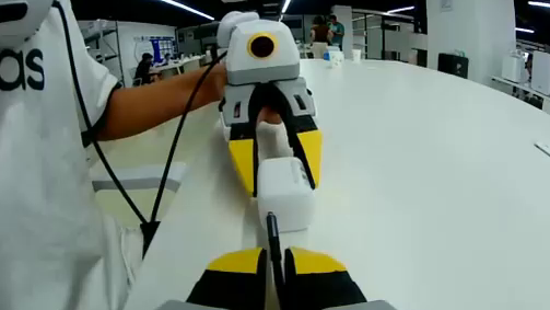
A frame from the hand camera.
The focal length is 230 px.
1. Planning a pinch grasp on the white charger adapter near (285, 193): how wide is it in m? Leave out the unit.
0.04
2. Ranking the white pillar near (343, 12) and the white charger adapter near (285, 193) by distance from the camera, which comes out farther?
white pillar
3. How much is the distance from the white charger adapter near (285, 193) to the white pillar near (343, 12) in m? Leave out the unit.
7.13
